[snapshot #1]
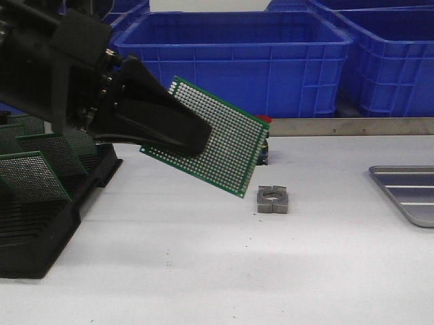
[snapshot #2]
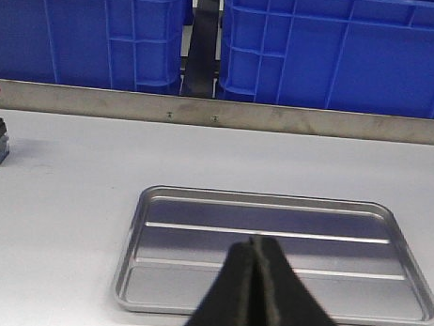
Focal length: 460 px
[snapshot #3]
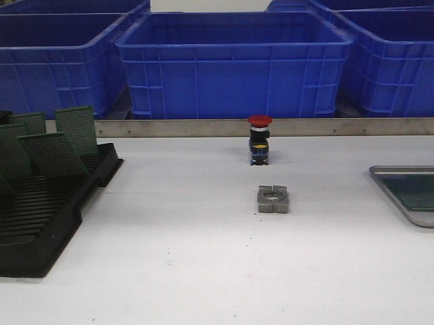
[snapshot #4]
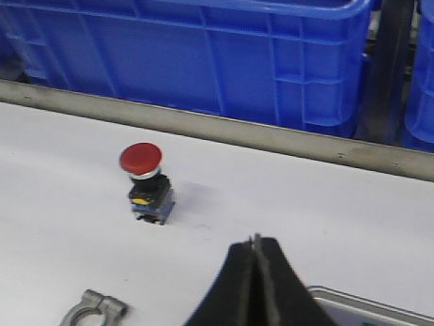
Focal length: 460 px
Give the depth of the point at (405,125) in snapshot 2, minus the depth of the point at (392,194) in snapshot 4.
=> 11.8 cm
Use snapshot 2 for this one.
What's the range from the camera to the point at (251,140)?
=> 56.4 cm
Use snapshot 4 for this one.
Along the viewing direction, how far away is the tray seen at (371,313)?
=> 36.6 cm
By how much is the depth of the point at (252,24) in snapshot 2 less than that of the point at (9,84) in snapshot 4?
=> 10.0 cm
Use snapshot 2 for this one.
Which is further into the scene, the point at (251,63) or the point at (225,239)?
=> the point at (251,63)
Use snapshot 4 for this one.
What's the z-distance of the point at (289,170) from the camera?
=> 49.7 cm
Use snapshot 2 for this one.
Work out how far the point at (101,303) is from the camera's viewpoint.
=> 33.3 cm
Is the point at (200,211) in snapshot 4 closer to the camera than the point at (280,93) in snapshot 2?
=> yes
